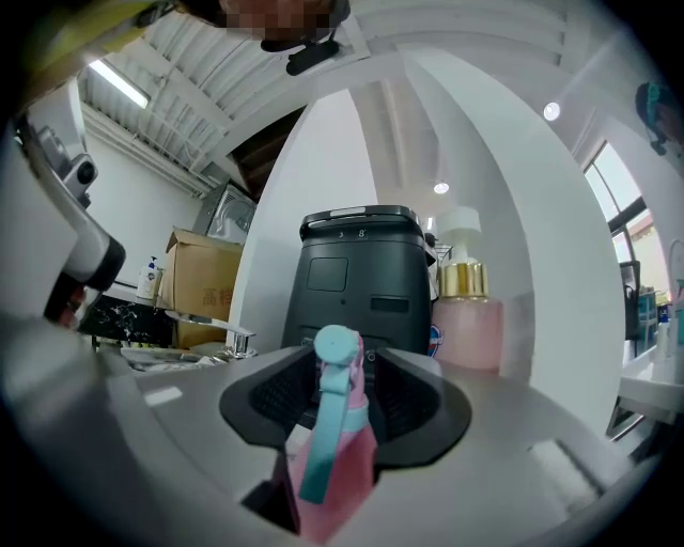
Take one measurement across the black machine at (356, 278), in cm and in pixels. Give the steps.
Actual size ≈ 48.7 cm
Edges: (297, 269), (429, 290)
Size in the image = √((429 - 297)² + (290 - 269)²) = 134 px
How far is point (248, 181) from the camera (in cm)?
191.1
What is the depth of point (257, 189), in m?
2.048
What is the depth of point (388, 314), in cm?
46.2
